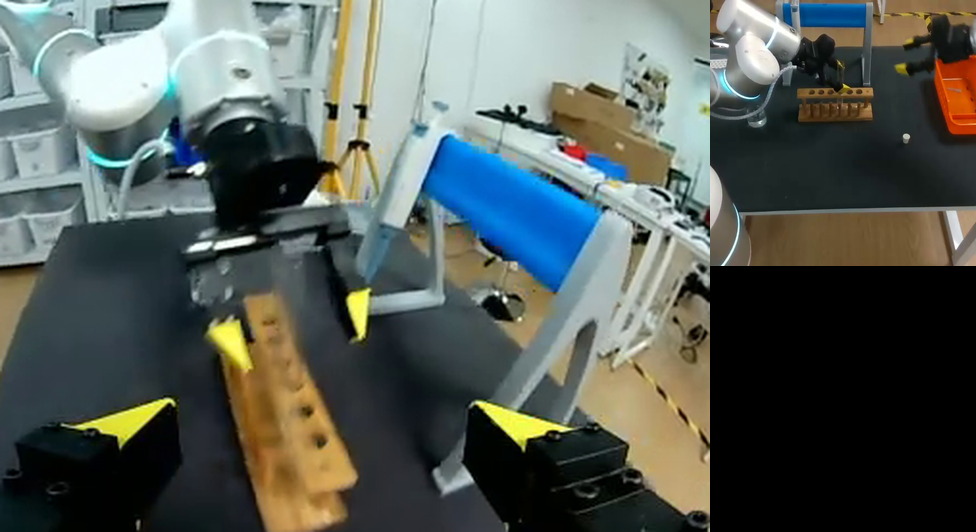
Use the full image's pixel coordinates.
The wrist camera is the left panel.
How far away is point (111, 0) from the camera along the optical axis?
1239 millimetres

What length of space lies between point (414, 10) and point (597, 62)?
81.35 inches

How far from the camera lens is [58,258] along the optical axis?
0.586 meters

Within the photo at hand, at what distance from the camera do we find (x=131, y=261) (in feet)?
2.011

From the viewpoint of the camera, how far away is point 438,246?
55.4cm

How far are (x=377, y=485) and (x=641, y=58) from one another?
4.794 metres

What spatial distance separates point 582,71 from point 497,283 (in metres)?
2.409

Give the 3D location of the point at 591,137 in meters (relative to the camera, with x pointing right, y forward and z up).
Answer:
(1.922, 2.756, 1.023)

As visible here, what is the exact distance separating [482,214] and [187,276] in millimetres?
453

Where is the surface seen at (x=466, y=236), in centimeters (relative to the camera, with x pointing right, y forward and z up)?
(77.5, 274.4, 19.9)

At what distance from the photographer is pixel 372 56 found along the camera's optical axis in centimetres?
194.1

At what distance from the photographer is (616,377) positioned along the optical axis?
62.78 inches

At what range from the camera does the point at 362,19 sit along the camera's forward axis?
7.087ft

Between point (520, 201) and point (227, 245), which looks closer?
point (227, 245)

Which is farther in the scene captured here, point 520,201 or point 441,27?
point 441,27

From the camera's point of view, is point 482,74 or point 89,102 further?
point 482,74

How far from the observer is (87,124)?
0.966ft
